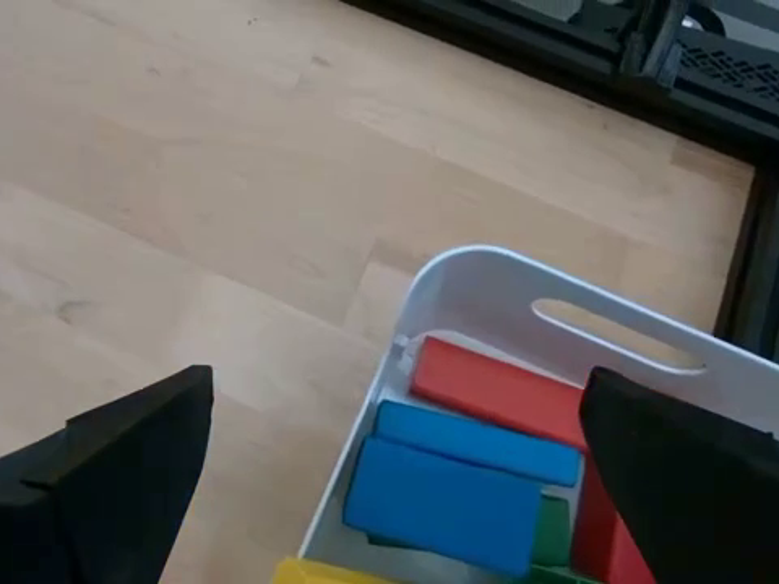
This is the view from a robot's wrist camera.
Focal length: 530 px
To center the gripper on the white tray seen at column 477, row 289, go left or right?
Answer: Right.
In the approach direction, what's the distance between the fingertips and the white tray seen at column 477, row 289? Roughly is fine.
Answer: 7 cm.
